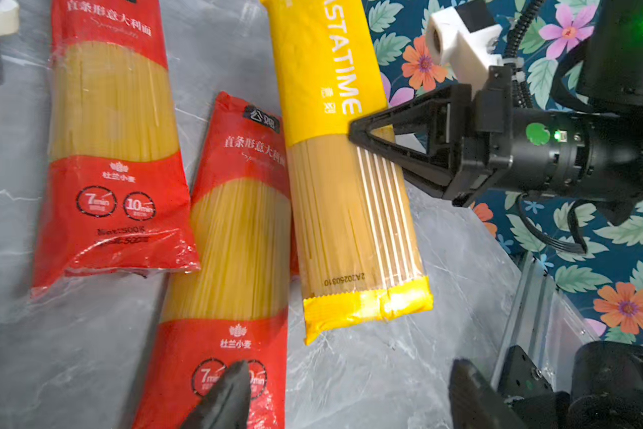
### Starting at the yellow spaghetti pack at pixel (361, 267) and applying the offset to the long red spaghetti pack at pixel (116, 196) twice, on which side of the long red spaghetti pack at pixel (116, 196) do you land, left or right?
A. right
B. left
B.

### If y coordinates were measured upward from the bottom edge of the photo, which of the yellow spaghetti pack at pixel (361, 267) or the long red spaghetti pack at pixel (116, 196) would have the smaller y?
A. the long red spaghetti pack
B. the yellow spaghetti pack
B.

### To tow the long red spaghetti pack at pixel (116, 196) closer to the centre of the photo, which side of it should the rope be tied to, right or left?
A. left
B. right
B.

